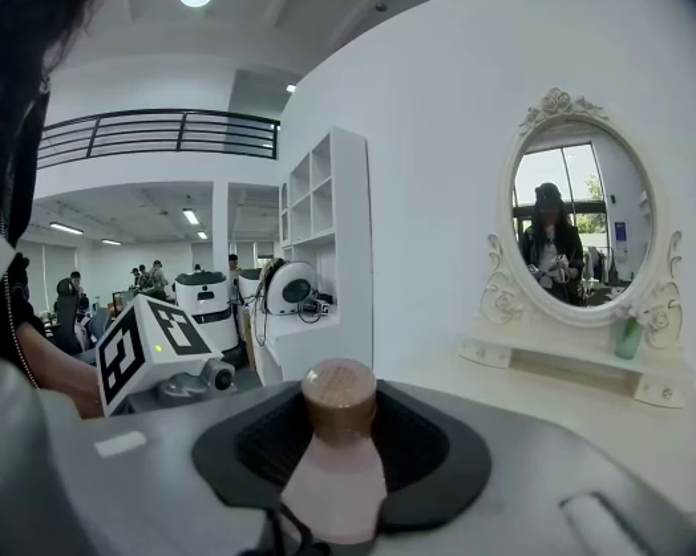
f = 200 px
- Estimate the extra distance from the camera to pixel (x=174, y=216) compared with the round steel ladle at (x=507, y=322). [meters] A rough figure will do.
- I don't see any round steel ladle in this image.
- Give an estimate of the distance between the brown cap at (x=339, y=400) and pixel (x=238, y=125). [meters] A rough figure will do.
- Roughly 4.1 m.
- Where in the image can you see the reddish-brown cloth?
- I can't tell, because I don't see any reddish-brown cloth.
